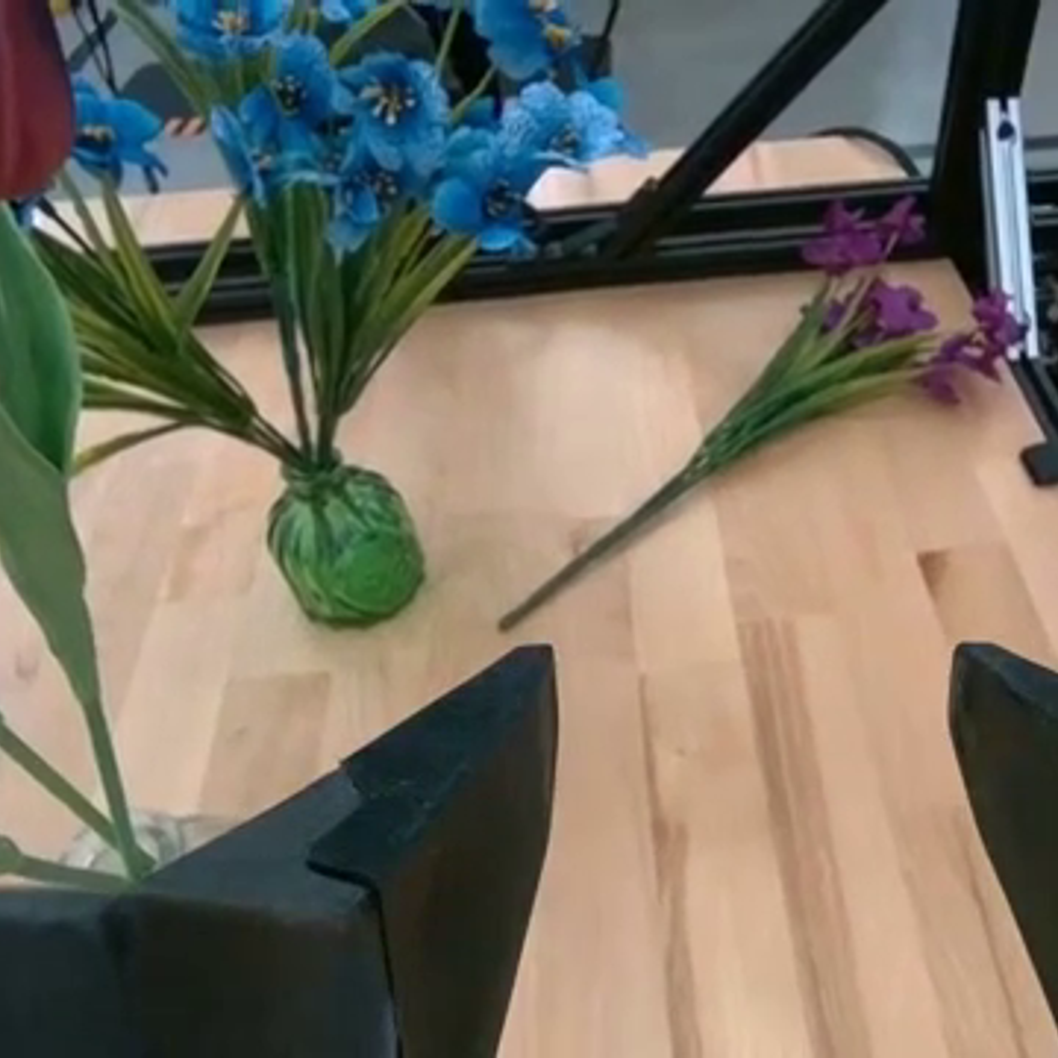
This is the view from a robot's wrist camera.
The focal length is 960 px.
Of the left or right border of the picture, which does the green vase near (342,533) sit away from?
right

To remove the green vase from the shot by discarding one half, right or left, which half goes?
left

